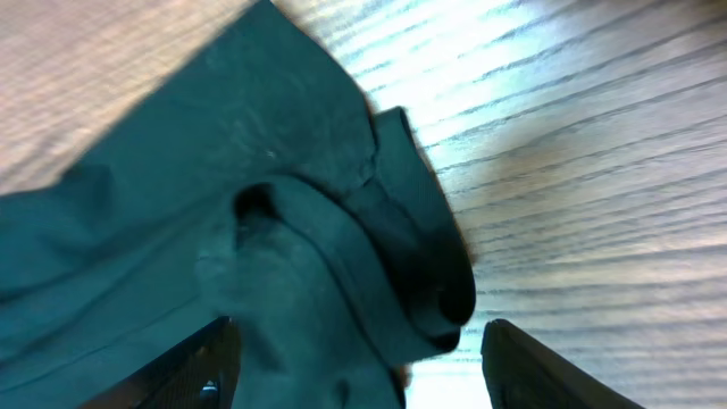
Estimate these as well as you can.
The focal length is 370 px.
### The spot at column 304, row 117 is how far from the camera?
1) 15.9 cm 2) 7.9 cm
1) 15.9 cm

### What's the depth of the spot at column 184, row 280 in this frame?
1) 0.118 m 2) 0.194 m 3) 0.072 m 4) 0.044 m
2) 0.194 m

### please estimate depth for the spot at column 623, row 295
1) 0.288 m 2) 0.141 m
2) 0.141 m

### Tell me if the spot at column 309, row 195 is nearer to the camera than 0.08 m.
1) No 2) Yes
1) No

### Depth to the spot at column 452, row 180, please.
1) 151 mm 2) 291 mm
1) 151 mm

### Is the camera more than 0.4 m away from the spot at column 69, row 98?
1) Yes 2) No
2) No

